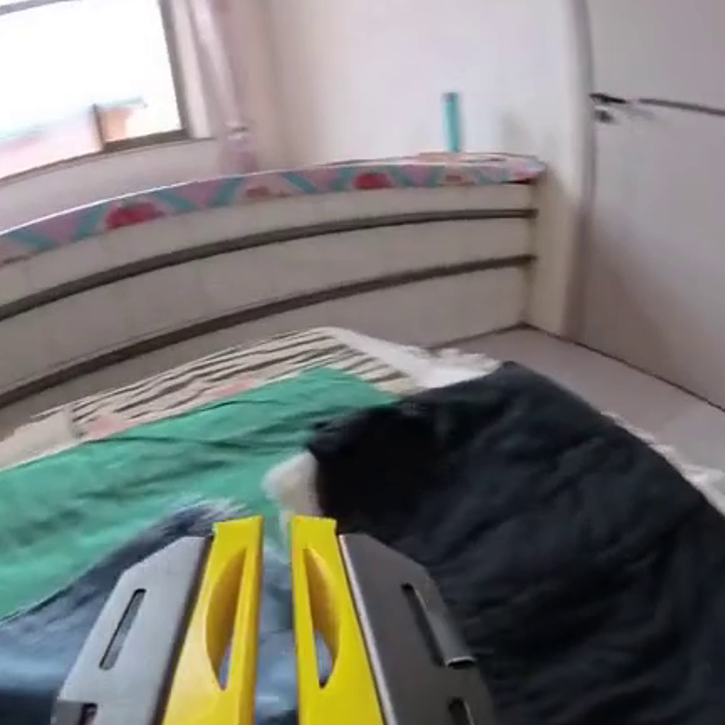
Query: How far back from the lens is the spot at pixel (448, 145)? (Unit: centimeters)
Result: That's 324.7 centimeters.
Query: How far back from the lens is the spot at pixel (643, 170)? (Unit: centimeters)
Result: That's 245.4 centimeters.
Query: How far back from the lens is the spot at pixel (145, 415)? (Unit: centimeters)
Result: That's 100.8 centimeters.
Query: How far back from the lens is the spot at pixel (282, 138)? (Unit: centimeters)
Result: That's 479.7 centimeters.
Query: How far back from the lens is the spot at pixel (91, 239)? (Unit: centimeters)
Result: That's 167.2 centimeters.
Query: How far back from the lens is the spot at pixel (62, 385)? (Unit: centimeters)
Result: That's 167.8 centimeters.
